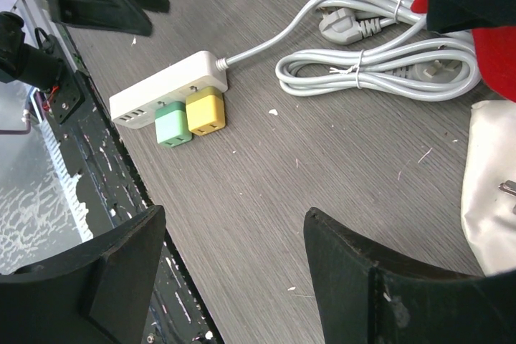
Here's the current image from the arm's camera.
Seen from the wrist camera, the white power strip at (194, 74) is offset from the fingertips by 4.4 cm to the left.
Ignoring sideways offset, the white power strip at (194, 74) is ahead of the fingertips along the tool axis by 22.2 cm.
Looking through the camera, the yellow plug is about 35.3 cm away.
For the fingers to line up with the yellow plug, the hand should shift 3.4 cm to the left.
